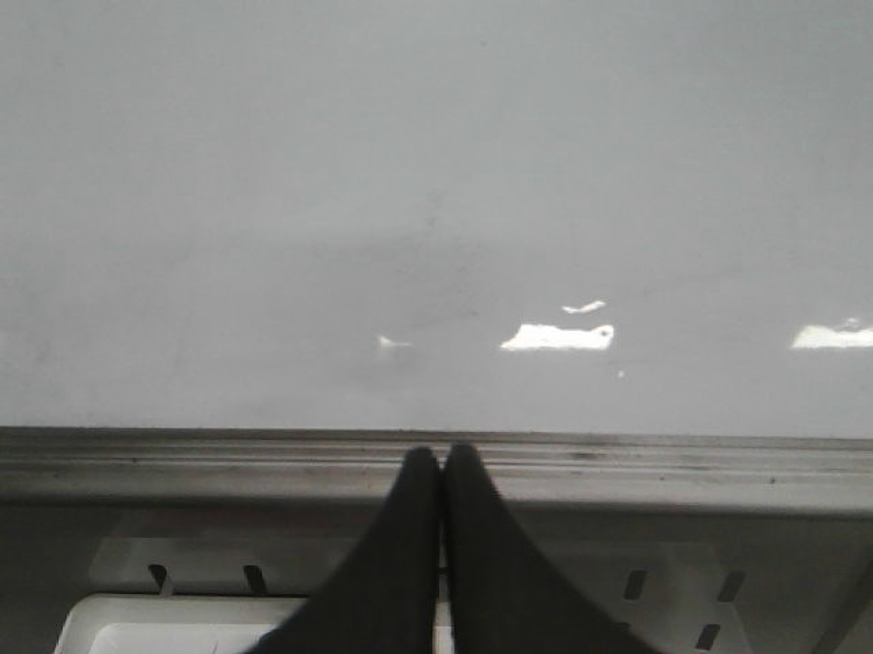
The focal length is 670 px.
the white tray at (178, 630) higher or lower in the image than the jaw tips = lower
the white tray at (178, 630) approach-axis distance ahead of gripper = 5.1 inches
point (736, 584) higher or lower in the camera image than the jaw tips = lower
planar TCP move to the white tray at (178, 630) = 4.5 inches to the left, 6.4 inches down
